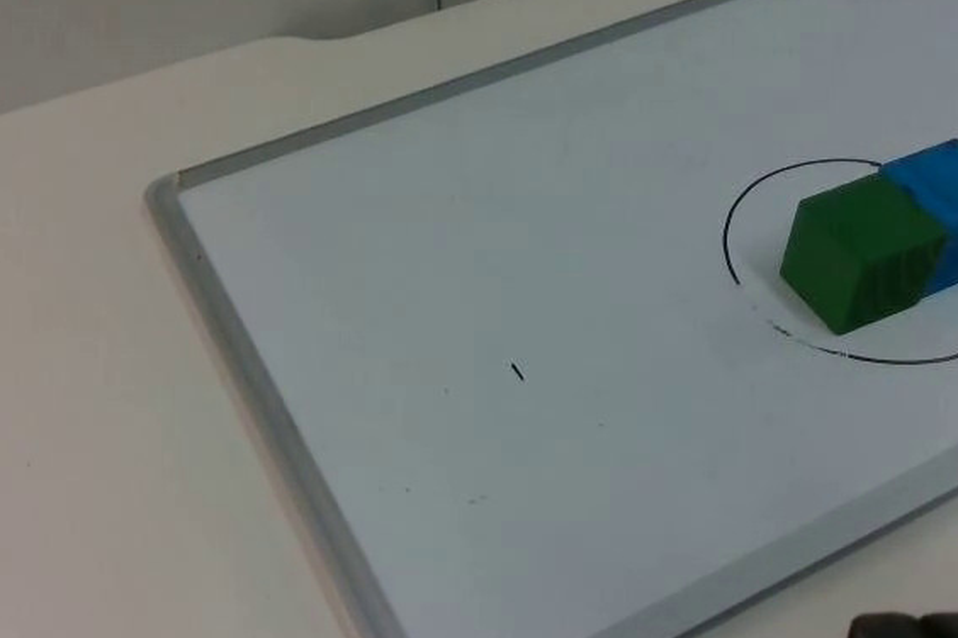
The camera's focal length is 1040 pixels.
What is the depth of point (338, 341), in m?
0.529
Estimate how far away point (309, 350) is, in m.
0.525
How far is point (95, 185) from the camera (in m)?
0.622
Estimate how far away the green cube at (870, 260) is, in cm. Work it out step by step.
True span ≈ 7.5 cm
Opposite edges: (811, 197), (912, 305)
Span in pixels = √((912 - 811)² + (305 - 197)²) = 148 px
Distance from the camera = focal length · true span / span in pixels = 1040 · 7.5 / 148 = 52.7 cm
